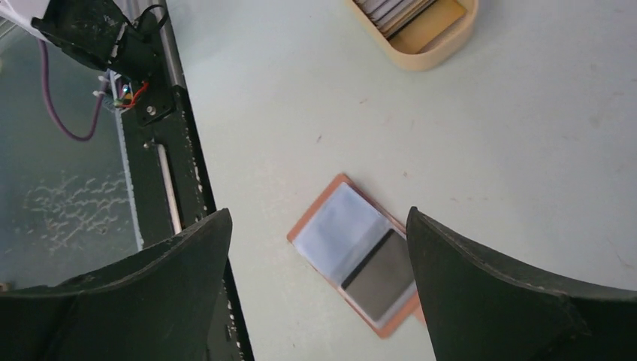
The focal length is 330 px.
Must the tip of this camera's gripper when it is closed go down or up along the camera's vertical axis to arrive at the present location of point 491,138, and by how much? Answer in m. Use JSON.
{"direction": "up", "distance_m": 0.062}

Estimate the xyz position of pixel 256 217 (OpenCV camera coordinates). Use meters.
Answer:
(-0.084, 0.048, 0.418)

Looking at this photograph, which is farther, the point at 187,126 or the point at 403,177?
the point at 187,126

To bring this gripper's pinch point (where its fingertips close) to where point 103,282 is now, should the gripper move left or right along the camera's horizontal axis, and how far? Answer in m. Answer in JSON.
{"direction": "left", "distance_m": 0.047}

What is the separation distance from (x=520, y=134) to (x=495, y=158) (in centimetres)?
3.4

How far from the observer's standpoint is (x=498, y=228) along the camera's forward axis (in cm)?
32.5

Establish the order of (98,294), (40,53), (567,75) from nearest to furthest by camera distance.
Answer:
1. (98,294)
2. (567,75)
3. (40,53)

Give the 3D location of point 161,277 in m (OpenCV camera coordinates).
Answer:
(-0.042, 0.025, 0.083)

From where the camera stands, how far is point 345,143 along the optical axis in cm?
39.6

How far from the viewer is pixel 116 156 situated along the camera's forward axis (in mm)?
517

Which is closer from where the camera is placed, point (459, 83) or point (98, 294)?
point (98, 294)

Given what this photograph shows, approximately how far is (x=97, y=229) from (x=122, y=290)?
536mm

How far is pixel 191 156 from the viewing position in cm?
46.9

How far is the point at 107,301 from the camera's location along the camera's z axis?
0.063 meters

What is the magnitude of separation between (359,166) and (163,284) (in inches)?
12.42

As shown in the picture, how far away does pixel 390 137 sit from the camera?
14.88 inches

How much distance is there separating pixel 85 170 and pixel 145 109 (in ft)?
0.507

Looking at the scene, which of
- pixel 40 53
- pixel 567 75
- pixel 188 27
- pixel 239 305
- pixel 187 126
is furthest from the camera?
pixel 40 53

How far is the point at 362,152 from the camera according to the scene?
1.267 ft

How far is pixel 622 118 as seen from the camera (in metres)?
0.306

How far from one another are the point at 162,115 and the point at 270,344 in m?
0.363

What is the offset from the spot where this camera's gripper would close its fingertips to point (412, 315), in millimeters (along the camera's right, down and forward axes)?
(97, 124, 188)

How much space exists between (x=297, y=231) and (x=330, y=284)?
0.074 metres

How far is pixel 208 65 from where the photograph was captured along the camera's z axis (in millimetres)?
492

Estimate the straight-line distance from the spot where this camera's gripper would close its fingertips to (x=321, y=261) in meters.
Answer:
0.230

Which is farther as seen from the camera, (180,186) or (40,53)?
(40,53)

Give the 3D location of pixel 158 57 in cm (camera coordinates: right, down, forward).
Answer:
(-25.9, -19.6, 51.2)
